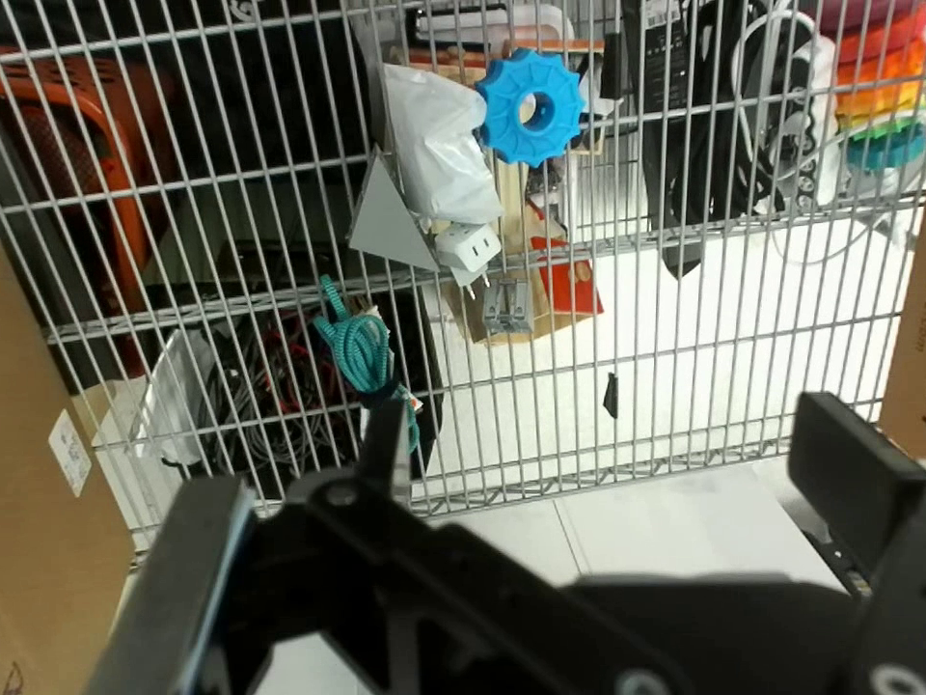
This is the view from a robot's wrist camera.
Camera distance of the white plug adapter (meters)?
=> about 0.557 m
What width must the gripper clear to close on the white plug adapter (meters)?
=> about 0.049 m
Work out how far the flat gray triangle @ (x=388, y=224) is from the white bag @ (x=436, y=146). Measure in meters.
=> about 0.073 m
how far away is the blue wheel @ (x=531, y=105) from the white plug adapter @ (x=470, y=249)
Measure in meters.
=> about 0.117 m
